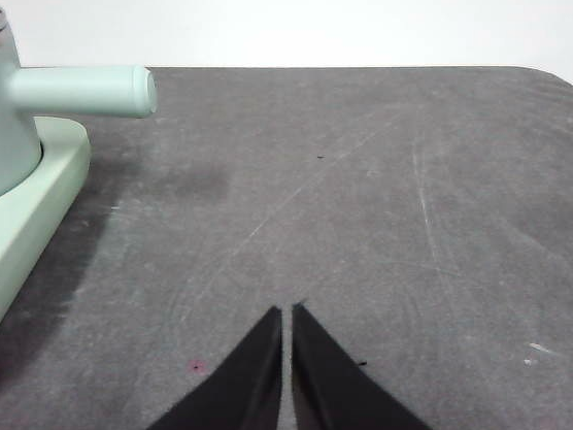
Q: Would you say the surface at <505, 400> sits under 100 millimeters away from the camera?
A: no
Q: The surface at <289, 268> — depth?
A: 319 millimeters
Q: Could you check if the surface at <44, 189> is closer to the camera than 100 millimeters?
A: no
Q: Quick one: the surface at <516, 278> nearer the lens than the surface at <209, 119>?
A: yes
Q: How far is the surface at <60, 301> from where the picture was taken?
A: 289 millimeters
